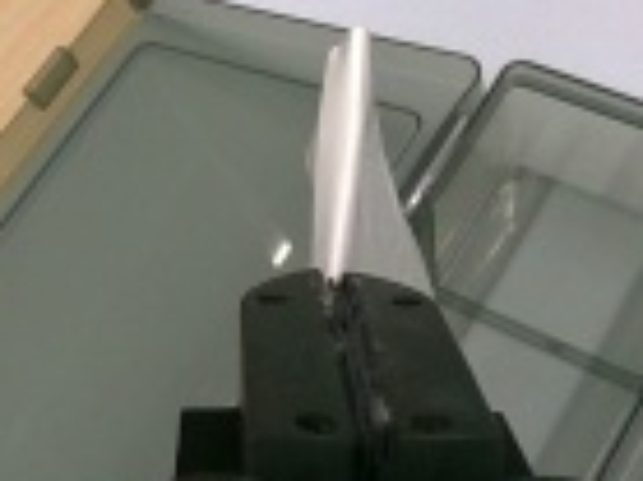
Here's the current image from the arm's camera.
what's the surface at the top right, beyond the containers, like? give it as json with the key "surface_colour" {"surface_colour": "pale white or light grey"}
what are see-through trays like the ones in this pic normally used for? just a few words storing and organizing small items
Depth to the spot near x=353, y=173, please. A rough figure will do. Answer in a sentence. The spot near x=353, y=173 lies at roughly 15 cm from the camera.
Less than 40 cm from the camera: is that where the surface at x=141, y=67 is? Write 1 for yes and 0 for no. 1
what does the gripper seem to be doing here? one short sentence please it's holding a thin, whitish, sheet-like item over some clear containers.
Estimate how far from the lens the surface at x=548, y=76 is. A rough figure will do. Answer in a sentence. The surface at x=548, y=76 is at a depth of 25 cm.
